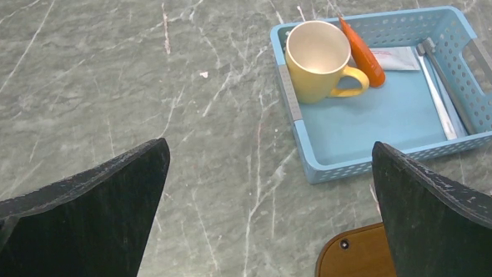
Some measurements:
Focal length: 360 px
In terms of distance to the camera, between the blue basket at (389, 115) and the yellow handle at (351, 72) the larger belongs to the blue basket.
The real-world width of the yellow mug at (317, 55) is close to 7.9cm.
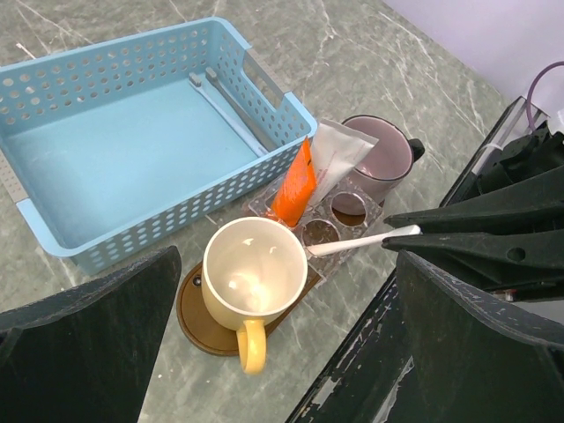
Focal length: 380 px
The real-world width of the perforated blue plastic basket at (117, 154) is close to 29.6cm.
